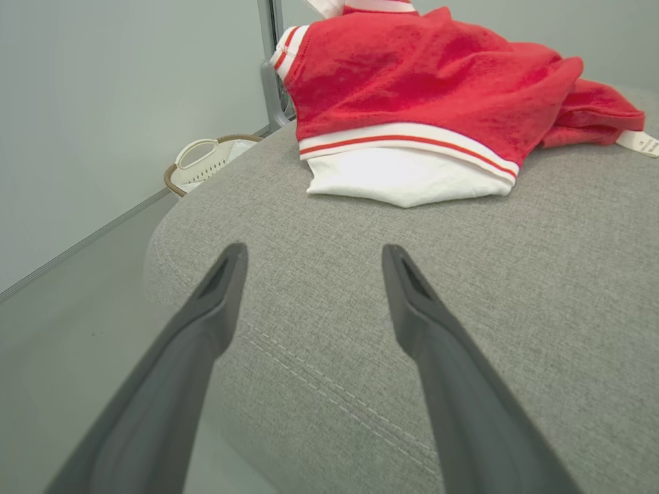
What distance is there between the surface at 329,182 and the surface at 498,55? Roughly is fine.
Approx. 15 centimeters.
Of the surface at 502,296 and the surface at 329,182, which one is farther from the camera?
The surface at 329,182.
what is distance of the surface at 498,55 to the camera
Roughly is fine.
Approx. 24 centimeters.
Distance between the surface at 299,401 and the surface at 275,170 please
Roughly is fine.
Approx. 18 centimeters.
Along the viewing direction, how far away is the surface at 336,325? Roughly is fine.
Approx. 19 centimeters.
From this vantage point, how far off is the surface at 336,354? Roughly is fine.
Approx. 18 centimeters.
